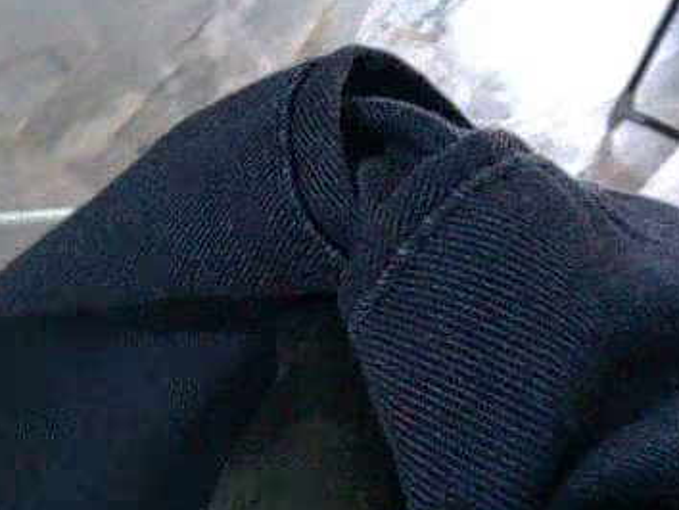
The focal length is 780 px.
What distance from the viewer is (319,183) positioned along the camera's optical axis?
0.246ft

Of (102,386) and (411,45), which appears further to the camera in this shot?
(411,45)

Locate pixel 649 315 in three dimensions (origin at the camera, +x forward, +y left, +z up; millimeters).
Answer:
(59, -24, -5)

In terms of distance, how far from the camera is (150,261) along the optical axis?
8.9 cm

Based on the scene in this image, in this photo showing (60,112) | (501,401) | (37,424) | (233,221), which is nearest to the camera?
(501,401)

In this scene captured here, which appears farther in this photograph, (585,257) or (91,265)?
(91,265)

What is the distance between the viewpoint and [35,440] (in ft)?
0.339

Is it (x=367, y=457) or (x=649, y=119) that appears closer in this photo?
(x=367, y=457)

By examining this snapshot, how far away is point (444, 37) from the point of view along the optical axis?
143.4 centimetres

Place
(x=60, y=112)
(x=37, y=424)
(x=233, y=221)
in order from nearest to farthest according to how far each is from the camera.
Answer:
1. (x=233, y=221)
2. (x=37, y=424)
3. (x=60, y=112)

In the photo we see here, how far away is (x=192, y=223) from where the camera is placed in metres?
0.085

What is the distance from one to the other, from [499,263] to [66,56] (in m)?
1.347

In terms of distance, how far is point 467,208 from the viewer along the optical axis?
62 mm

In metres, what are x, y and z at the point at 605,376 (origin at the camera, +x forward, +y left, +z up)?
(0.058, -0.020, -0.009)

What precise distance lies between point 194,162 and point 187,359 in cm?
2.5

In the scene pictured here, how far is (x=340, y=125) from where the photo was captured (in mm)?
77

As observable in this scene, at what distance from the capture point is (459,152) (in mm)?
65

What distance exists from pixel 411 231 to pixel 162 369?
0.047 m

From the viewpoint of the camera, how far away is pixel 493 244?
0.060 metres

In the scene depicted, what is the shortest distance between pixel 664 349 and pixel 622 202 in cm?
1.8

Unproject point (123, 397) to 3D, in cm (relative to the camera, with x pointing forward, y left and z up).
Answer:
(10.0, 2.7, -1.8)

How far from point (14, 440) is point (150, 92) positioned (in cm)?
120.6
